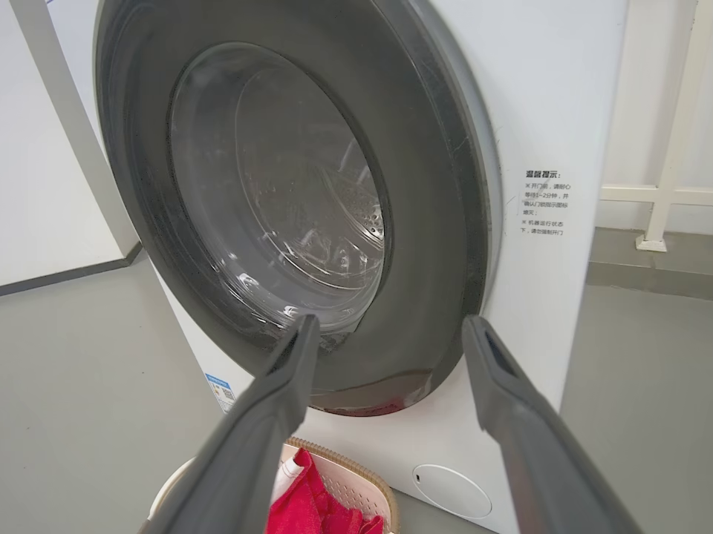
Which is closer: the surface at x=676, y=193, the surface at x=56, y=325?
The surface at x=676, y=193.
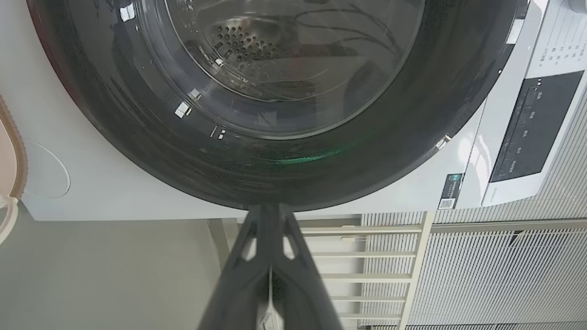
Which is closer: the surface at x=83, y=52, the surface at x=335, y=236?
The surface at x=83, y=52.
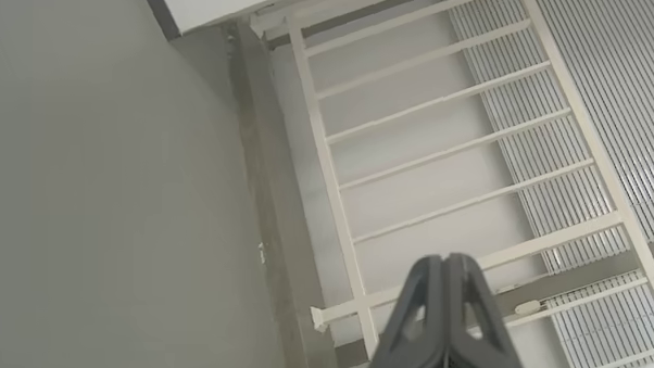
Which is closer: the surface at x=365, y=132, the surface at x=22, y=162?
The surface at x=22, y=162.
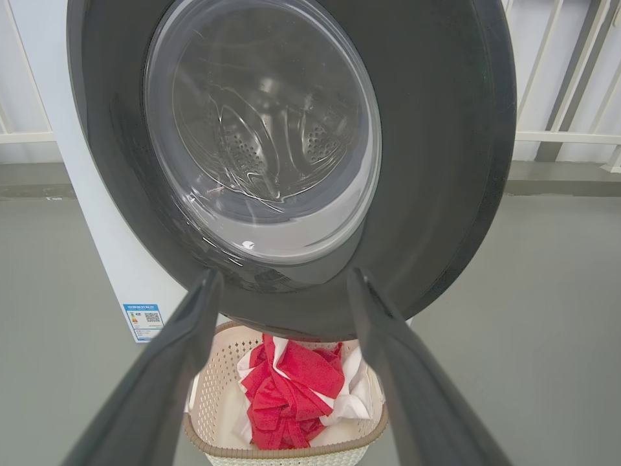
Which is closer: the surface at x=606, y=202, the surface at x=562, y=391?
The surface at x=562, y=391.
